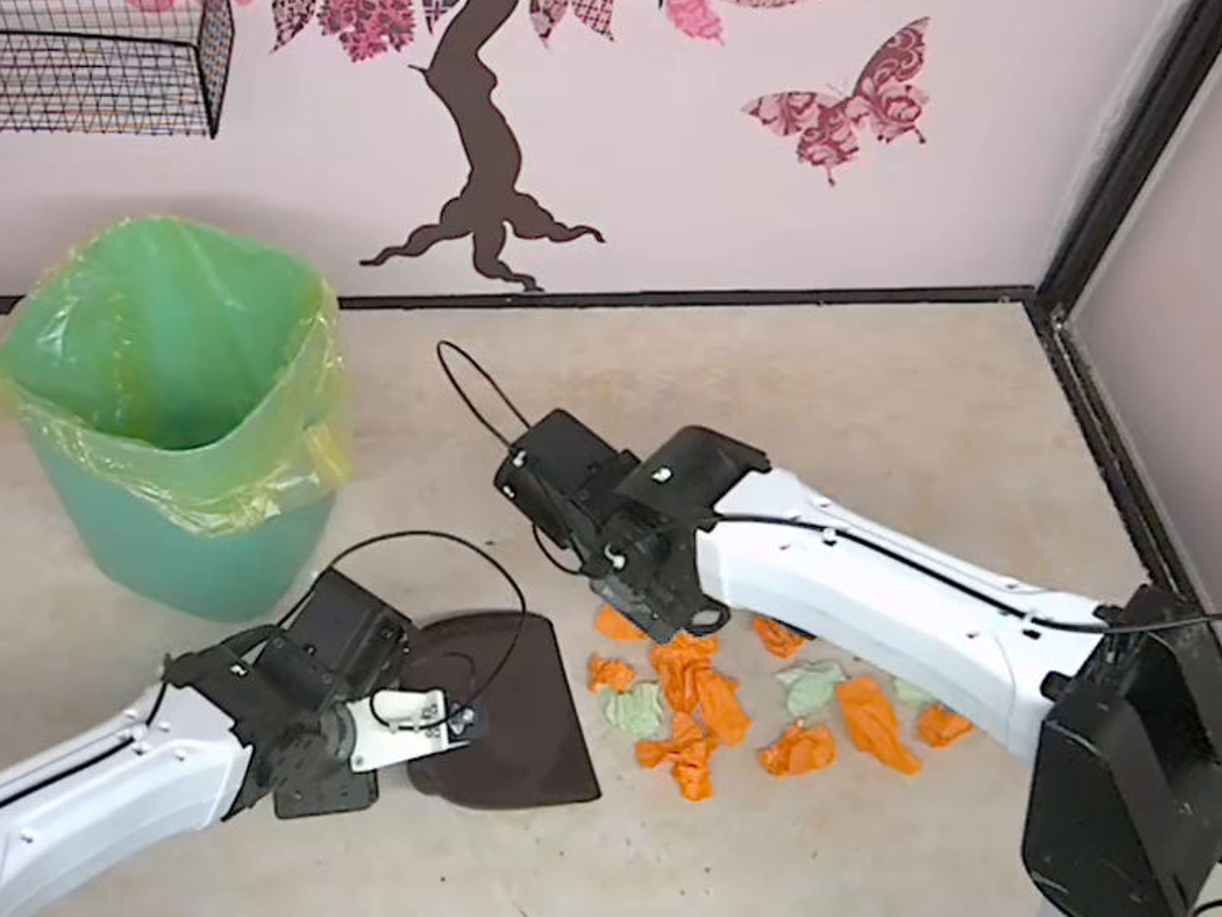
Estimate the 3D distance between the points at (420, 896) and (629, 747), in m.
0.20
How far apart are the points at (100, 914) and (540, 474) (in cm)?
47.6
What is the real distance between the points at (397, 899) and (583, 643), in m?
0.25
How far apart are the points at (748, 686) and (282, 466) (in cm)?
42.1
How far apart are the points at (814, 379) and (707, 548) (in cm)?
63.7
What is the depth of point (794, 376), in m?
1.17
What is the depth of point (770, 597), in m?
0.58
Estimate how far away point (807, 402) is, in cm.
117.9
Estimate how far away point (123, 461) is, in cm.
80.0
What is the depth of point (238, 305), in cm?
97.2
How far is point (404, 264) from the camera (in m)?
1.24
